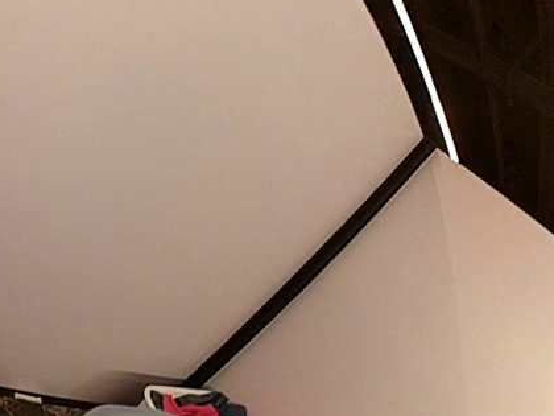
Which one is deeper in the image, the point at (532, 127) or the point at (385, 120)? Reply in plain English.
Between the point at (385, 120) and the point at (532, 127), the greater distance from the camera belongs to the point at (532, 127).
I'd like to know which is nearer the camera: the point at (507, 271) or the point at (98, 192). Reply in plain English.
Checking the point at (507, 271) against the point at (98, 192), the one with less depth is the point at (98, 192).
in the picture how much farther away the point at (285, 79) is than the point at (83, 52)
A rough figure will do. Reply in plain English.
How much farther the point at (285, 79) is than the point at (83, 52) from the camera: 0.21 m.
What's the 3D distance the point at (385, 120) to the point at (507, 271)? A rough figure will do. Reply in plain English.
The point at (385, 120) and the point at (507, 271) are 0.39 m apart.
